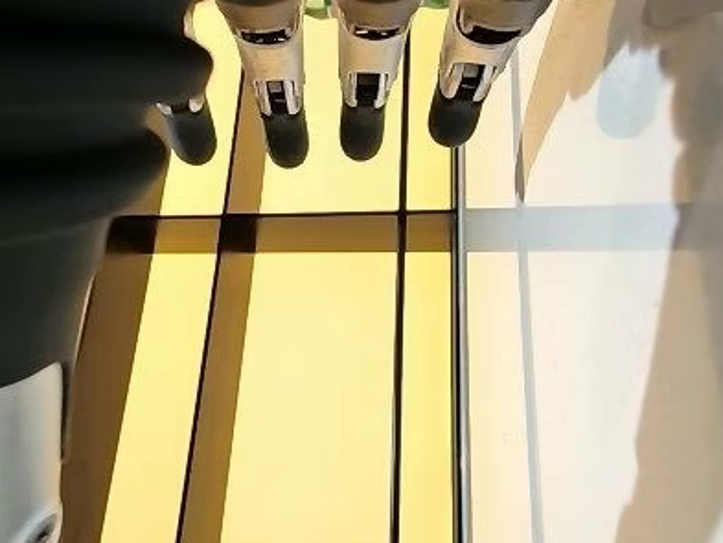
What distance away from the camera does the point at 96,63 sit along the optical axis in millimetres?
53

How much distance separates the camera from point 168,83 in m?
0.06

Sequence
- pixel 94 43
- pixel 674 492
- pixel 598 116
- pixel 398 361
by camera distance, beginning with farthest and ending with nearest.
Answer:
pixel 398 361 > pixel 598 116 > pixel 674 492 > pixel 94 43

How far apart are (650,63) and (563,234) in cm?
7.5

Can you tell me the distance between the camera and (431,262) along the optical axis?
0.73 m

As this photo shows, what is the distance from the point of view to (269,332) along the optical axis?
0.71m

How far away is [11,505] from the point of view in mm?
65

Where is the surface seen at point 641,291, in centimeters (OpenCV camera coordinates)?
(5.2, 0.4, 11.7)

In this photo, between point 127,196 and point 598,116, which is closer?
point 127,196

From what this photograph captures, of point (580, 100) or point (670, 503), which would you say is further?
point (580, 100)

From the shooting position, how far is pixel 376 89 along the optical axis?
15.6 cm

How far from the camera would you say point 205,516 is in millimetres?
634

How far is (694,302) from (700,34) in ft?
0.13

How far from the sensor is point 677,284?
0.334 ft

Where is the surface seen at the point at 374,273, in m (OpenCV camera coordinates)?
(0.015, 0.003, 0.728)

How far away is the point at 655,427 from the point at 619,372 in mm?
21

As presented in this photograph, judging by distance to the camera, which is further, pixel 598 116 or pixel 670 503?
pixel 598 116

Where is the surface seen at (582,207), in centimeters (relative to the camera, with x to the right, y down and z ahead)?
(5.8, -1.7, 16.5)

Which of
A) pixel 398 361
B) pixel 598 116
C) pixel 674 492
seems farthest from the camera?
pixel 398 361

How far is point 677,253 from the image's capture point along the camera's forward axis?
10.2 centimetres

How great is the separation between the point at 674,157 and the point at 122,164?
8.9 cm

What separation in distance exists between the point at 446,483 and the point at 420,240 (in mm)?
289

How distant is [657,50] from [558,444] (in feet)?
0.37
